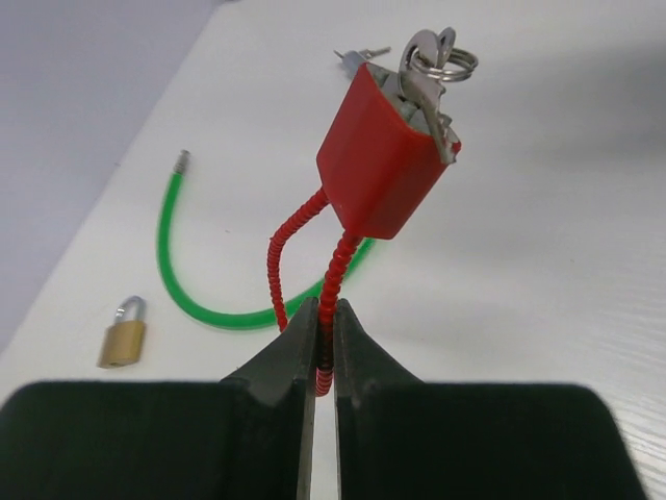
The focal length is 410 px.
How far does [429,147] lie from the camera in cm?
8.3

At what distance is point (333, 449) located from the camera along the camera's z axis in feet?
0.83

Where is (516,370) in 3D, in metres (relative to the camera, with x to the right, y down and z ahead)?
(0.099, 0.063, 0.221)

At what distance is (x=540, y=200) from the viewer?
25.5 cm

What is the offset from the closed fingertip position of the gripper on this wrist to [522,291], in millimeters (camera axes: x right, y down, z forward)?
(114, 2, 87)

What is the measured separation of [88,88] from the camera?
21.83 inches

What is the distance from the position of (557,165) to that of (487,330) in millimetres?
118

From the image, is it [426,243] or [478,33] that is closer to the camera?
[426,243]

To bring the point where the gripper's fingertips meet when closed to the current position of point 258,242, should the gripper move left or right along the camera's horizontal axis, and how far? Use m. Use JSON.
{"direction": "left", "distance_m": 0.067}

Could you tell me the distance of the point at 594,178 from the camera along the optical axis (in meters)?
0.24

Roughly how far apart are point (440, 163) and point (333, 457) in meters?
0.22

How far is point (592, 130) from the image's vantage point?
0.845 ft

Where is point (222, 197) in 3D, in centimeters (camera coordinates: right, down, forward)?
(-12.2, -6.2, 43.0)

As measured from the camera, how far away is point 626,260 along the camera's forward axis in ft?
0.71

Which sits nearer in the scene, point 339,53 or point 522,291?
point 522,291

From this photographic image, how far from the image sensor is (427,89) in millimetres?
86

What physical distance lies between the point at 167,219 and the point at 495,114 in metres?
0.35

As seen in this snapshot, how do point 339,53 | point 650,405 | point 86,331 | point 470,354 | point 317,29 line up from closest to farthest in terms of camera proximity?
point 650,405 < point 470,354 < point 339,53 < point 86,331 < point 317,29

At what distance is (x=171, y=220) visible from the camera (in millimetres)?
461

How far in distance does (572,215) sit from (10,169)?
0.62 meters

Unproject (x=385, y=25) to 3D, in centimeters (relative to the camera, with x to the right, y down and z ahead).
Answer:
(5.2, -24.1, 41.9)

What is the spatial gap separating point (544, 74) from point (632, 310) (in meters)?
0.18

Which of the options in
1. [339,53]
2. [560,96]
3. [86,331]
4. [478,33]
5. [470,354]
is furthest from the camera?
[86,331]

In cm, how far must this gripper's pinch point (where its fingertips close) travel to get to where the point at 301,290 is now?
17.4

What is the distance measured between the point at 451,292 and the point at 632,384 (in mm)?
103

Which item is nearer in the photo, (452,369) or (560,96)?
(452,369)

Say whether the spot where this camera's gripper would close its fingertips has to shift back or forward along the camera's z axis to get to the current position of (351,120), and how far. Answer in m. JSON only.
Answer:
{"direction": "back", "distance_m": 0.053}
